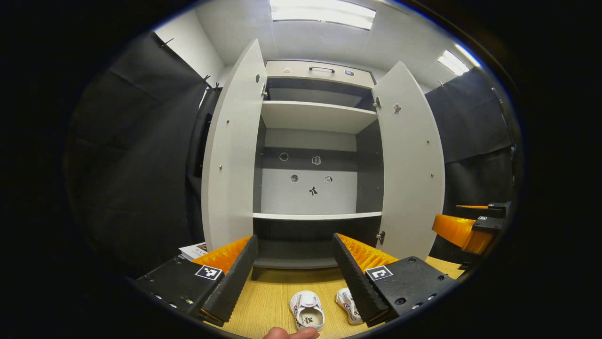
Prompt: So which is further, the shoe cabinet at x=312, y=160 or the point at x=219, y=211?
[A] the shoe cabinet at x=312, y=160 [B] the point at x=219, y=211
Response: [A] the shoe cabinet at x=312, y=160

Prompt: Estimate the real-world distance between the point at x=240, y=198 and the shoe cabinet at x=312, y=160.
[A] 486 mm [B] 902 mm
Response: [A] 486 mm

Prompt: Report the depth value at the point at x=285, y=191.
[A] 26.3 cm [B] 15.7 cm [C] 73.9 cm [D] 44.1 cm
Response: [C] 73.9 cm

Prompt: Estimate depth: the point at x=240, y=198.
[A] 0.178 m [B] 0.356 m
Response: [B] 0.356 m

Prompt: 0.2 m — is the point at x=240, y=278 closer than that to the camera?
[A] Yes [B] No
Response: [A] Yes

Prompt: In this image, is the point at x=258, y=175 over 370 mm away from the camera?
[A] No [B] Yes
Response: [B] Yes

